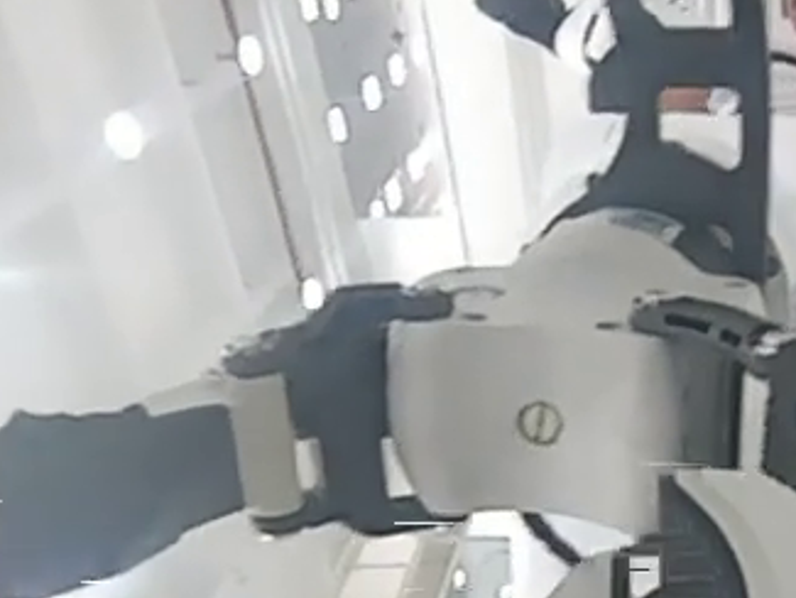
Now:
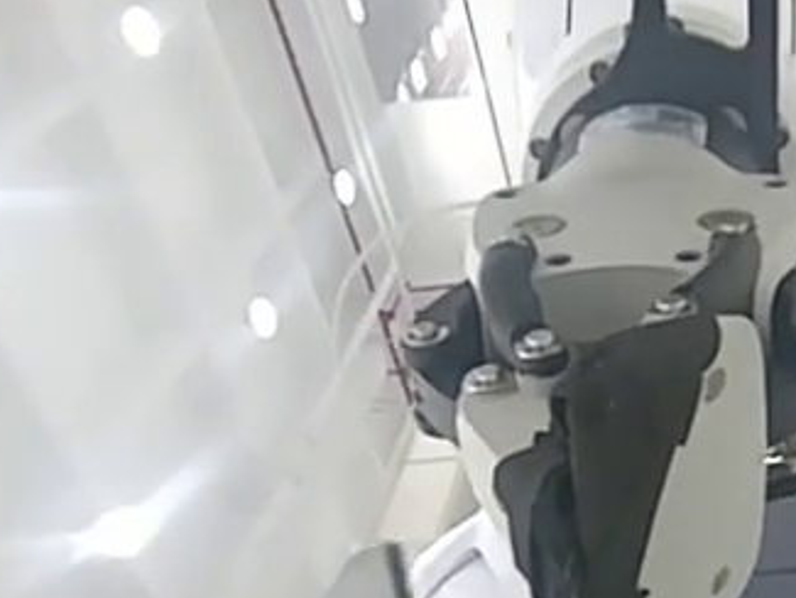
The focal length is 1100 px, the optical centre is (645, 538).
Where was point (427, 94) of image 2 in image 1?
[400, 212]
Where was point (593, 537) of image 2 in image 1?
moved
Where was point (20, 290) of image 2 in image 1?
out of view
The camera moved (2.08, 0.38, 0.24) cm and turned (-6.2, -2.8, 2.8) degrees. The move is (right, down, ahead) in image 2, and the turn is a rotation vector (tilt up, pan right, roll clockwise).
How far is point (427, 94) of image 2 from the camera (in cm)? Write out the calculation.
Match in image 1: (400, 212)
Lens distortion: small
Without the rotation = (400, 212) rotated by (6.2, 2.8, -2.8) degrees = (429, 93)
Disparity in x = 429 - 427 = 2 px, too small to triangulate
Depth ~ 686.4 cm
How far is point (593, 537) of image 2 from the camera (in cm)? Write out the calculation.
Match in image 1: it moved, so can't triangulate
Depth ~ 17.0 cm
